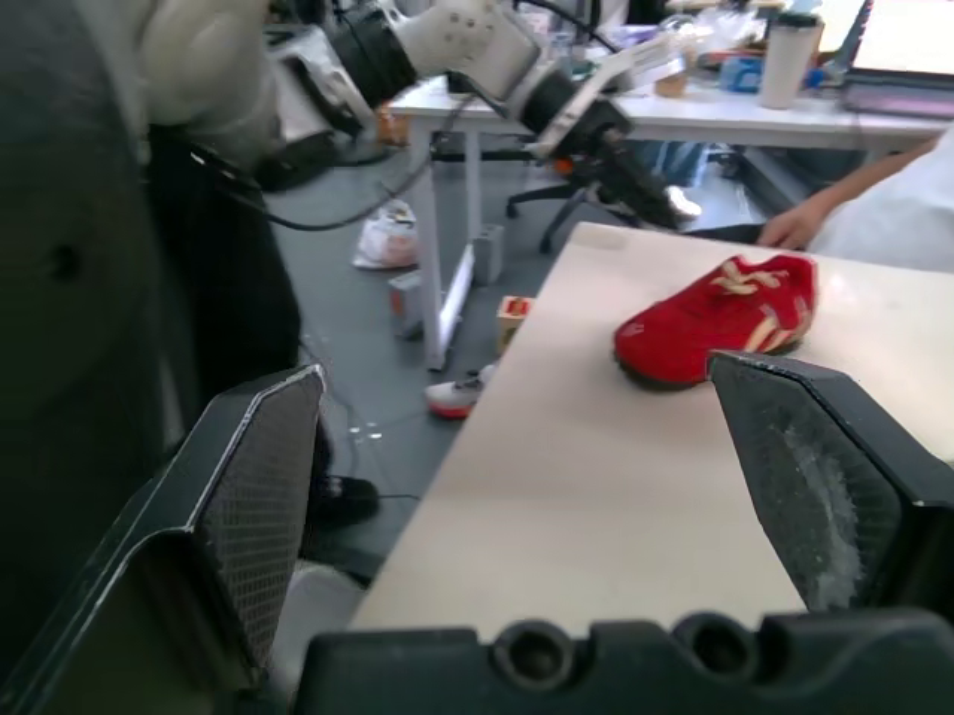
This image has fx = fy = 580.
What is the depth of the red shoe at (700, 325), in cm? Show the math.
True span ≈ 15.3 cm
Edge pixels: (616, 356), (815, 284)
Apparent span = √((815 − 616)² + (356 − 284)²) = 212 px
Distance = focal length × true span ÷ apparent span = 580 × 15.3 ÷ 212 = 41.9 cm
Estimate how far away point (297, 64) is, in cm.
37.1
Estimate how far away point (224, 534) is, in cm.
6.4
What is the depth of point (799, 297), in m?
0.40
